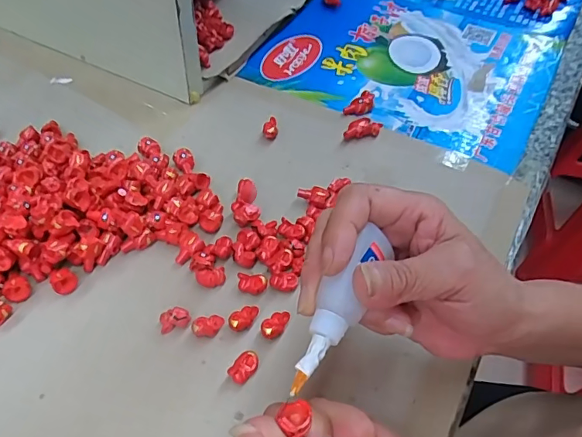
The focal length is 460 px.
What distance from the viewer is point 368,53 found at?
21.25 inches

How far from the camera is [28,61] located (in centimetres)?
52.8

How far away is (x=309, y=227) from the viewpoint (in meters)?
0.36

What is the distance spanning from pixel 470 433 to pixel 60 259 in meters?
0.33

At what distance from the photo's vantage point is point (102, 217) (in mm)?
335

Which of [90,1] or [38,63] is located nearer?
[90,1]

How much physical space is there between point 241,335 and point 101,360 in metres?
0.09

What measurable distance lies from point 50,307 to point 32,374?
0.05 meters

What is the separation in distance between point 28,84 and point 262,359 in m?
0.38

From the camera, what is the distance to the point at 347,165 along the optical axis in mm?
422

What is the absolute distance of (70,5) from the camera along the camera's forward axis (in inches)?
18.24

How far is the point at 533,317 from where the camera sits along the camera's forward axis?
24.9cm

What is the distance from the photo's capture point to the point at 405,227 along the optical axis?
24.3 centimetres

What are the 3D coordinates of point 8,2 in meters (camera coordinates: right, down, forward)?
(-0.310, -0.236, 0.508)

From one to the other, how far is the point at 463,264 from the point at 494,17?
502 mm

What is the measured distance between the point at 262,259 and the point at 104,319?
0.12m

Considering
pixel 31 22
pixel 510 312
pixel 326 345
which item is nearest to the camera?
pixel 326 345

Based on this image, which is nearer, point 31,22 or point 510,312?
point 510,312

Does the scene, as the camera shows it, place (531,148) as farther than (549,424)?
Yes

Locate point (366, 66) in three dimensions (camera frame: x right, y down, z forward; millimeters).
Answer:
(81, -164, 525)

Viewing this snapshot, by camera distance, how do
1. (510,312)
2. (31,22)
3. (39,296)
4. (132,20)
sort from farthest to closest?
(31,22) → (132,20) → (39,296) → (510,312)

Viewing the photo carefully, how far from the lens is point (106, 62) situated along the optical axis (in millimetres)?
498

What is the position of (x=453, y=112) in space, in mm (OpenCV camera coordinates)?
(159, -103, 474)
